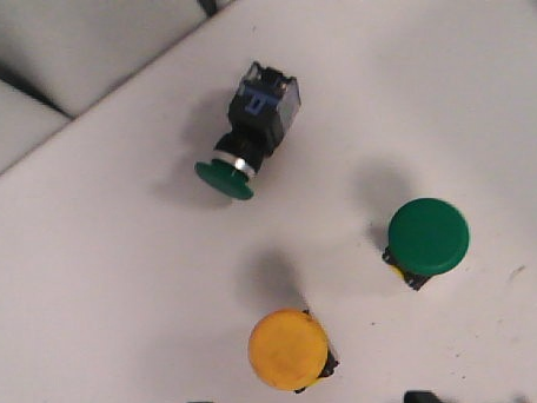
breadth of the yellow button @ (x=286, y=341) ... 1.5 inches
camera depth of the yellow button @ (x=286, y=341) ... 10.7 inches
